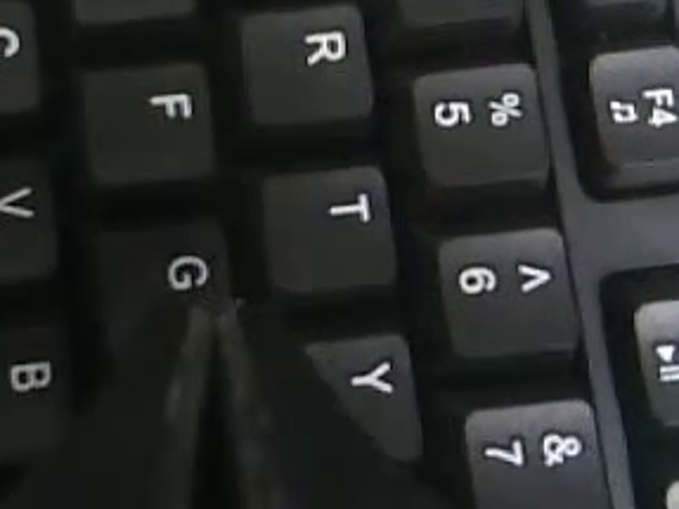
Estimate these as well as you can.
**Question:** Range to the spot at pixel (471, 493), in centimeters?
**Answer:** 13.4 centimeters

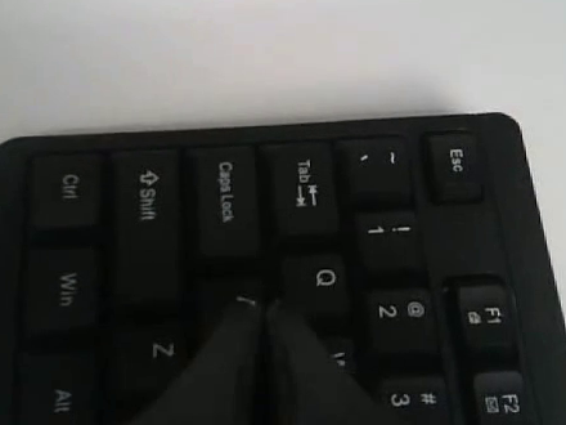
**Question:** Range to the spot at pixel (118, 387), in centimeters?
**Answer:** 13.7 centimeters

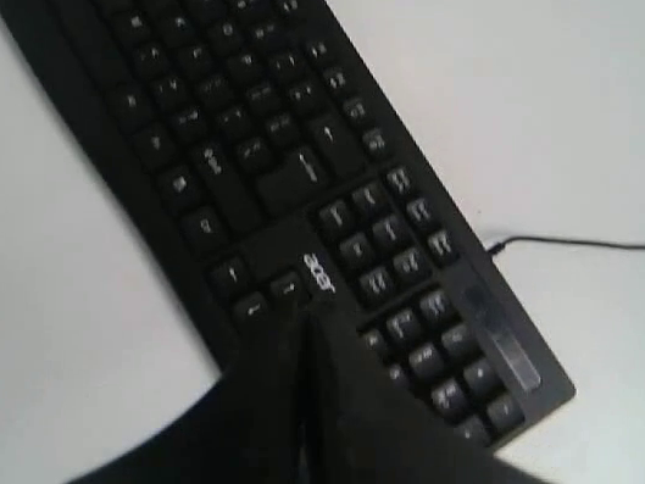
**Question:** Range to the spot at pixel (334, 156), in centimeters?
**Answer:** 27.9 centimeters

